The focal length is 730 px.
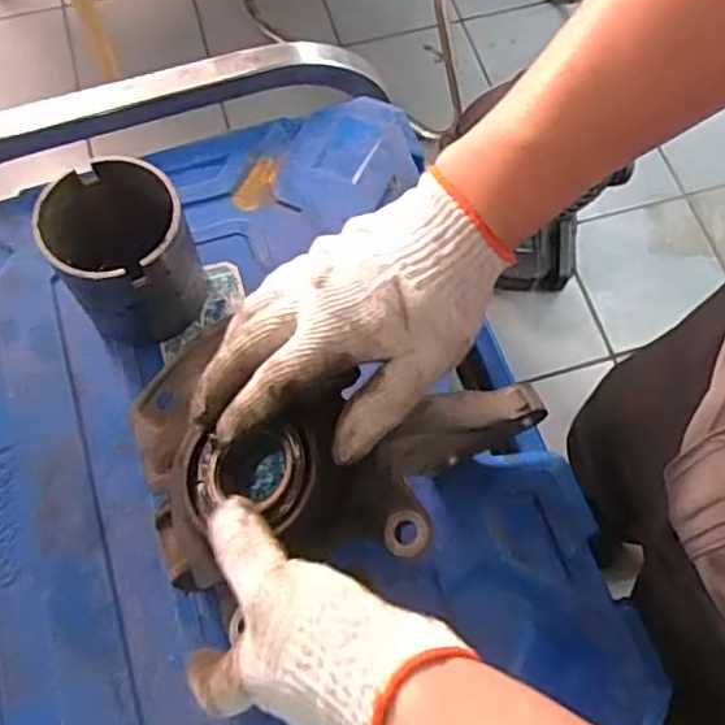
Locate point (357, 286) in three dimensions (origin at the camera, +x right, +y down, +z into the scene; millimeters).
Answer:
(-2, -36, 344)

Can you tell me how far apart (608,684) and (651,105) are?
323mm

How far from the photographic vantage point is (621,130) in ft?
1.099

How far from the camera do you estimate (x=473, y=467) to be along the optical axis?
48.3 cm

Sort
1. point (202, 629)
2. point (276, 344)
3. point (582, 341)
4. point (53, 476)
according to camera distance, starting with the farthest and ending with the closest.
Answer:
point (582, 341) → point (53, 476) → point (202, 629) → point (276, 344)

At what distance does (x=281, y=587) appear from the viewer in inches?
11.87

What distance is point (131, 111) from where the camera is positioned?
0.580 metres

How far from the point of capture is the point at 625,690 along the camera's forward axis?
0.428 metres

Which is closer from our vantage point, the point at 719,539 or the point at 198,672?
the point at 719,539

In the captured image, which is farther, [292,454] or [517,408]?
[517,408]

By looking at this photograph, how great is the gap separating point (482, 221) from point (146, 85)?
36.4cm

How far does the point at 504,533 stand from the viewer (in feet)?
1.536

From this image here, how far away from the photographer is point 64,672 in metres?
0.449

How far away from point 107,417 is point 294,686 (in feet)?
0.901

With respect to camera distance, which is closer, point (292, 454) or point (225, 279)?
point (292, 454)

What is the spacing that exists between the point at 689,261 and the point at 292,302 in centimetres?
133.0

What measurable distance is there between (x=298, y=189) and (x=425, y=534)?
31.1 cm

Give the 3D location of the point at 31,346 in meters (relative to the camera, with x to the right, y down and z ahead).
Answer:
(-0.237, -0.012, 0.527)

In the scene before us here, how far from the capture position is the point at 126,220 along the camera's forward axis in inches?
18.54

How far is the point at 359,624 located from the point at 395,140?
412 mm

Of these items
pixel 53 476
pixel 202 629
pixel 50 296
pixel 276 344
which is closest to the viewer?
pixel 276 344

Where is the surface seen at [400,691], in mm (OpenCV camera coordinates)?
(14, 120, 269)

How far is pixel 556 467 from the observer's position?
486 mm
